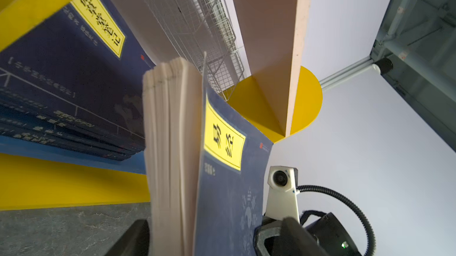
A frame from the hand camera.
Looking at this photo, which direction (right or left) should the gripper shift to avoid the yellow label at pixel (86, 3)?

right

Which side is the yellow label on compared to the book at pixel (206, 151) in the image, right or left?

left

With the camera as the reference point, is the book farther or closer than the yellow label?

closer

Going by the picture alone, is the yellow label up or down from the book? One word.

up

